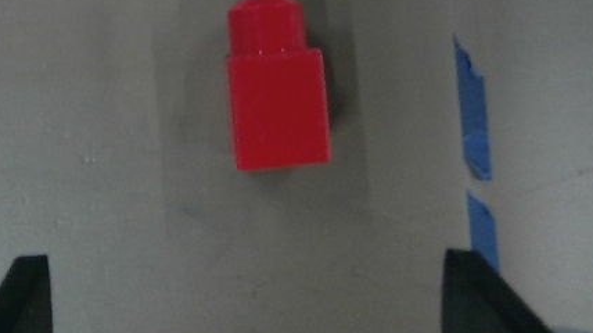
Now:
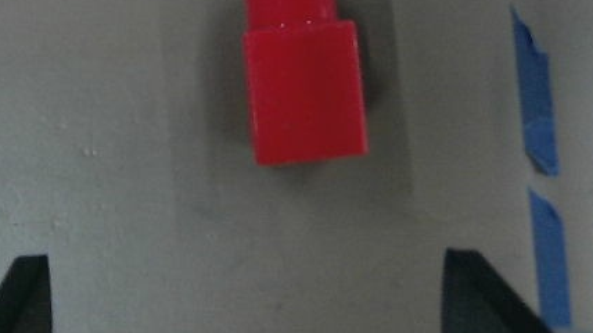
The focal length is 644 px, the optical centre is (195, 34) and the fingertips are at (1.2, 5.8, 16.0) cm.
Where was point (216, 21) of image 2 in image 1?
[203, 45]
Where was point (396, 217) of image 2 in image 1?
[355, 215]
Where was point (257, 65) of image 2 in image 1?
[238, 86]
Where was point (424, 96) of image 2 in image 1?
[379, 112]
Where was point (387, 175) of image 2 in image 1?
[347, 179]
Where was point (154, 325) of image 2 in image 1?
[144, 311]
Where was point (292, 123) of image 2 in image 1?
[268, 135]
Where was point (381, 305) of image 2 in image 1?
[342, 292]
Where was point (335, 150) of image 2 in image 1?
[304, 158]
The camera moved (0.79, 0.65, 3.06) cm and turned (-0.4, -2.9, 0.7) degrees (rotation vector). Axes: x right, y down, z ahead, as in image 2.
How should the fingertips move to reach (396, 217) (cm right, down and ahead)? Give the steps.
Same point in image 1: (355, 215)
Lens distortion: small
Without the rotation = (355, 215) rotated by (0.4, 2.9, -0.7) degrees = (392, 210)
Disparity in y = 210 - 217 = -7 px, too small to triangulate
Estimated depth ~ 20.6 cm
Right of the camera = (x - centre x) * depth / focal length = (396 - 195) * 20.6 / 644 = 6.4 cm
Down from the camera = (y - centre y) * depth / focal length = (217 - 34) * 20.6 / 644 = 5.9 cm
From the fingertips = (right, down, depth) - fingertips = (6.4, 5.9, 20.6) - (1.2, 5.8, 16.0) = (5.2, 0.1, 4.6) cm
Would closing now pinch that exact spot? no
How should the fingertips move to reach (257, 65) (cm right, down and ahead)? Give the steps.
Same point in image 1: (238, 86)
Lens distortion: small, but the parallax is too slight for a reliable depth
Estimated depth ~ 17.6 cm
Right of the camera = (x - centre x) * depth / focal length = (257 - 195) * 17.6 / 644 = 1.7 cm
Down from the camera = (y - centre y) * depth / focal length = (65 - 34) * 17.6 / 644 = 0.8 cm
From the fingertips = (right, down, depth) - fingertips = (1.7, 0.8, 17.6) - (1.2, 5.8, 16.0) = (0.5, -5.0, 1.6) cm
Would closing now pinch that exact spot? no
